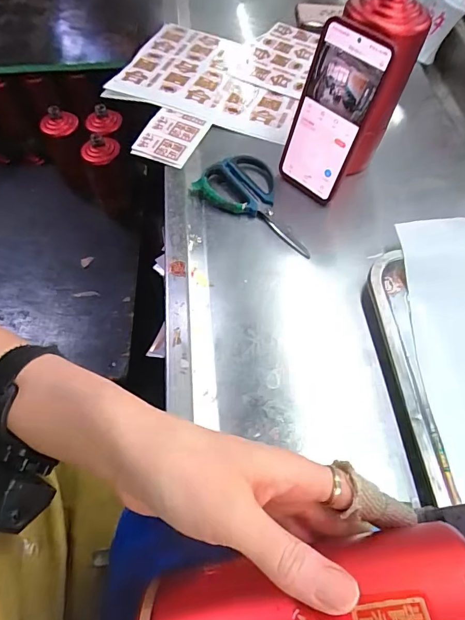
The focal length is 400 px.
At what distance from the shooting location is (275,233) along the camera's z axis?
45.7 centimetres

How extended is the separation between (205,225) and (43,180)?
800mm

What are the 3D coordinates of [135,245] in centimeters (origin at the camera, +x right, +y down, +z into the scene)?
(-22.7, -15.1, 95.1)

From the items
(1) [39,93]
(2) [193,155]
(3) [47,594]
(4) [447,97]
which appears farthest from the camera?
(1) [39,93]

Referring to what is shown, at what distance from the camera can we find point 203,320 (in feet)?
1.305

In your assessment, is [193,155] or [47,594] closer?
[47,594]

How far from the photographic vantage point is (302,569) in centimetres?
16.7

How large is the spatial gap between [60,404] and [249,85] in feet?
1.881

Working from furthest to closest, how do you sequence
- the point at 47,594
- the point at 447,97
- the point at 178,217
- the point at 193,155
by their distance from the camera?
1. the point at 447,97
2. the point at 193,155
3. the point at 178,217
4. the point at 47,594

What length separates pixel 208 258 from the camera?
1.446 feet

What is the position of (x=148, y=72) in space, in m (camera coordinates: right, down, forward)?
(-0.124, -0.352, 0.604)

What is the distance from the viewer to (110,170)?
106.8 cm

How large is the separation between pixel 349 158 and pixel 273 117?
0.648ft

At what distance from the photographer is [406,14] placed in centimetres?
38.7

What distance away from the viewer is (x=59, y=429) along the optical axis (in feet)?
0.744

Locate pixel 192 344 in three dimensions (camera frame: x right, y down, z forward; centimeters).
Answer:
(-3.7, 3.2, 38.0)

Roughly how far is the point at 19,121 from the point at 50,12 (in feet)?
1.174

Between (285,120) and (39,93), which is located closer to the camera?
(285,120)

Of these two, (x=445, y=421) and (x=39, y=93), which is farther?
(x=39, y=93)

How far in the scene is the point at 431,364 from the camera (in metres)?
0.398

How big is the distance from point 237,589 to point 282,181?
44.0 cm

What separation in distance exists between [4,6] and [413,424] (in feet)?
4.816

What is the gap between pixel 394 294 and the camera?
41.7cm
